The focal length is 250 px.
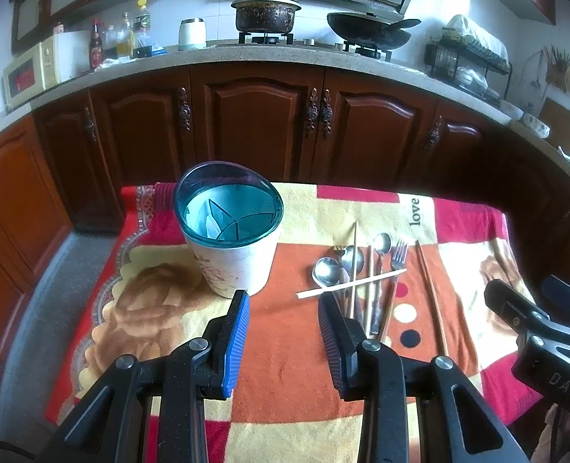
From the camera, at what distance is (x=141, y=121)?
0.685 metres

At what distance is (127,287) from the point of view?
0.312 metres

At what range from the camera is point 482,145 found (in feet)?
2.369

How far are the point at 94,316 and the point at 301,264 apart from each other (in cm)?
32.5

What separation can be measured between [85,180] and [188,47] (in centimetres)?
69.2

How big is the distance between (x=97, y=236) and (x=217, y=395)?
1.378 metres

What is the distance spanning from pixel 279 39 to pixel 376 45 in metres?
0.368

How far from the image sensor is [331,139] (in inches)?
30.10

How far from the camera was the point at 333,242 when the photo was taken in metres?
0.406

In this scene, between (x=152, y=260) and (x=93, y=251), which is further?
(x=93, y=251)

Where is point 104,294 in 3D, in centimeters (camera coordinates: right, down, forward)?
(-27.4, 9.3, 29.8)

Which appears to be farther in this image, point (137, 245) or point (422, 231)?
point (422, 231)

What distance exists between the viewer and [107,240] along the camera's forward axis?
3.403ft

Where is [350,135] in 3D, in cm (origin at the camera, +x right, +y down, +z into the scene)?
(21.2, -31.4, 75.3)

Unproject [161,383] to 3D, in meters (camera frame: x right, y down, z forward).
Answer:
(-0.040, 0.049, 0.063)

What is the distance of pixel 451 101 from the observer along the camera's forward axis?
2.058 feet

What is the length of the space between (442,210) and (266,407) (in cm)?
46.7

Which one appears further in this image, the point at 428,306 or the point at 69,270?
the point at 69,270

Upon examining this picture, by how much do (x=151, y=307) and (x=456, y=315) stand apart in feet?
1.491

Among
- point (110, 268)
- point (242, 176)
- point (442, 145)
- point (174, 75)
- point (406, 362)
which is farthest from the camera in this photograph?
point (442, 145)

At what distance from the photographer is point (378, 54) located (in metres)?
0.765

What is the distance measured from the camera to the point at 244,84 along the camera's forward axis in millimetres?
638

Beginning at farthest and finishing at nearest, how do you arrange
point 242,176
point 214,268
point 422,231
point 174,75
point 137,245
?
point 174,75, point 422,231, point 137,245, point 242,176, point 214,268
